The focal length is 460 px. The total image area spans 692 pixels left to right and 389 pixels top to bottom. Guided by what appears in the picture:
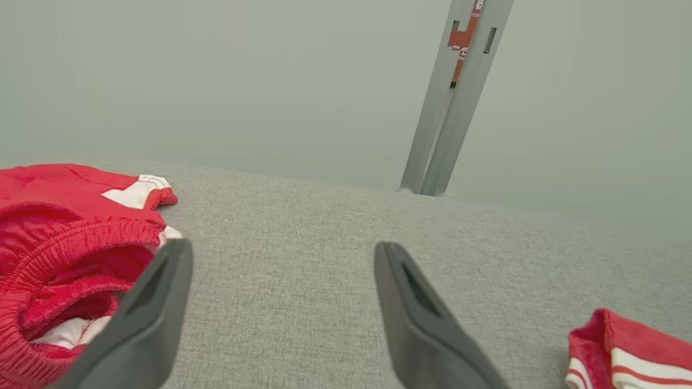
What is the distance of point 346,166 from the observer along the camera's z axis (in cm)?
76.1

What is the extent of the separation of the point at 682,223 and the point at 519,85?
39.9 cm

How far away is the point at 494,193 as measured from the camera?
80.5 cm

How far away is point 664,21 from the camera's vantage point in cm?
70.2

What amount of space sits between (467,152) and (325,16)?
308 mm

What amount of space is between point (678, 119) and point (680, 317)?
0.541m

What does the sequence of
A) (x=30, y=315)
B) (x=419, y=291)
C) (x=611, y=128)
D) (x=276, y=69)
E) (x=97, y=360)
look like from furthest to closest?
1. (x=611, y=128)
2. (x=276, y=69)
3. (x=30, y=315)
4. (x=419, y=291)
5. (x=97, y=360)

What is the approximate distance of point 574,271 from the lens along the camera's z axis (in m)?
0.372

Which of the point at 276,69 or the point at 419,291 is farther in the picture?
the point at 276,69

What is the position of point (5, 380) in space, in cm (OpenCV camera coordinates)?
(-14.0, 7.7, 15.9)

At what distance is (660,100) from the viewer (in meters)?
0.753

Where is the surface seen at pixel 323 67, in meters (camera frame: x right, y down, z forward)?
(-0.034, -0.187, 0.687)

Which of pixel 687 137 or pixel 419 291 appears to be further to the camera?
pixel 687 137

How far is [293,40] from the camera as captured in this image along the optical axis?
667 millimetres

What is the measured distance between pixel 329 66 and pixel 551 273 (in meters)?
0.447

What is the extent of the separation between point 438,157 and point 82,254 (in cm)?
63.4

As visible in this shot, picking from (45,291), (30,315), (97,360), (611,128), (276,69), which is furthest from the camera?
(611,128)

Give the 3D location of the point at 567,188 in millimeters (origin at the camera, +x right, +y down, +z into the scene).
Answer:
(357, -7, 809)

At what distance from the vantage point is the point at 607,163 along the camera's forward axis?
31.28 inches

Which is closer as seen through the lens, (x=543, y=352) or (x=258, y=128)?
(x=543, y=352)

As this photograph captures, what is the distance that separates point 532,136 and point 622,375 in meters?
0.575

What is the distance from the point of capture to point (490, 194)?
80.5 centimetres

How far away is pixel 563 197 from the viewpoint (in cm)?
81.7
